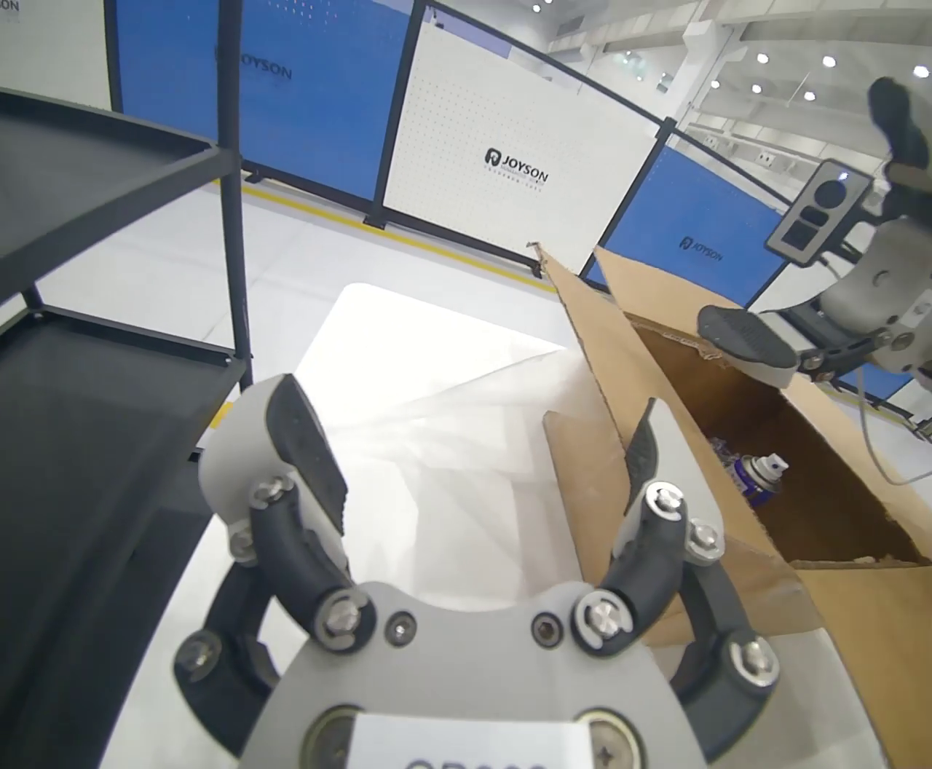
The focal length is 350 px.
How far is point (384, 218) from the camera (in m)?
2.212
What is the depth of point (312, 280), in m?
1.586
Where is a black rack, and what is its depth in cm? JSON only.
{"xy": [105, 409], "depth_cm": 48.3}
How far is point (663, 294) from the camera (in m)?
0.387
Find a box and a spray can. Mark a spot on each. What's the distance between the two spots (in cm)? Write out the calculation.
Box: at (846, 540), depth: about 28.9 cm
Spray can: at (755, 476), depth: about 31.8 cm
Offset across the image: about 9.6 cm
Depth offset = 31.8 - 28.9 = 2.9 cm
Distance = sqrt(offset across the image^2 + depth offset^2) = sqrt(9.6^2 + 2.9^2) = 10.0 cm
